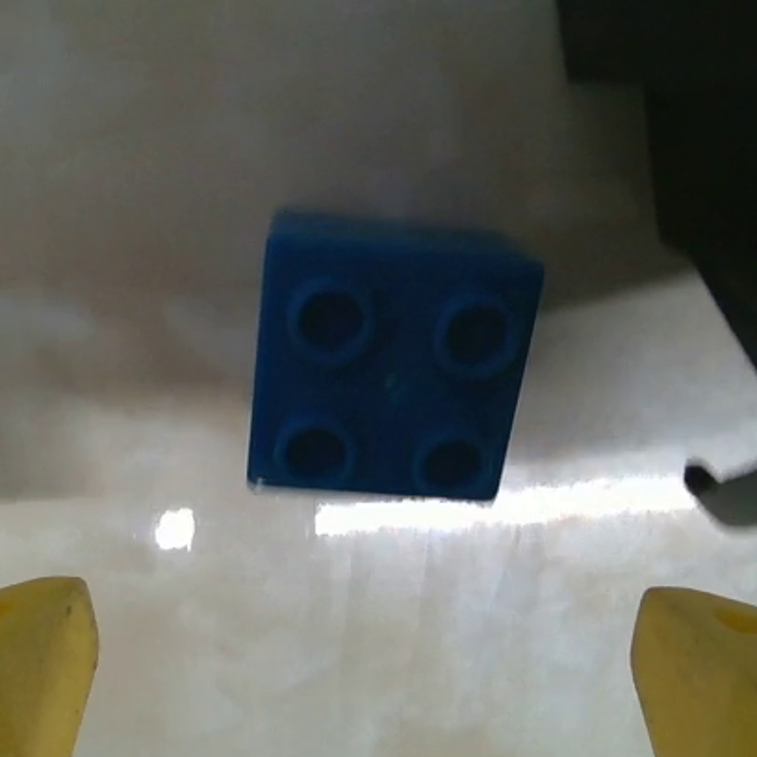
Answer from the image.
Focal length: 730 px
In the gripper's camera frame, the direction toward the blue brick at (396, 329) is up.
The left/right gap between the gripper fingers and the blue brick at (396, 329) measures 3 mm to the right.
